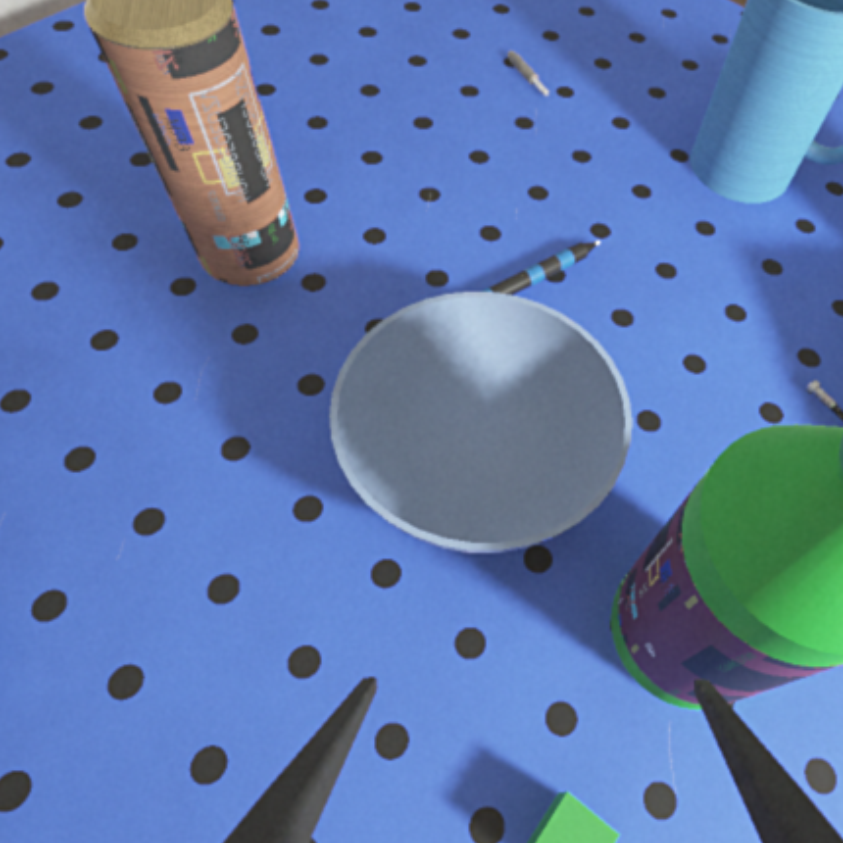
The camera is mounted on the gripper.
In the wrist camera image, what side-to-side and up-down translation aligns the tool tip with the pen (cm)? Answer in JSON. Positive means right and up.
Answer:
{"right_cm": 0.5, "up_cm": 12.6}
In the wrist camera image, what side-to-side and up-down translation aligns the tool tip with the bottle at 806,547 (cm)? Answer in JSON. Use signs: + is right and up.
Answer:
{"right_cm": 6.6, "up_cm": 2.8}
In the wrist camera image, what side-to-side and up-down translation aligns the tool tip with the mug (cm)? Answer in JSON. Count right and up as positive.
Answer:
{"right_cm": 13.9, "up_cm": 22.8}
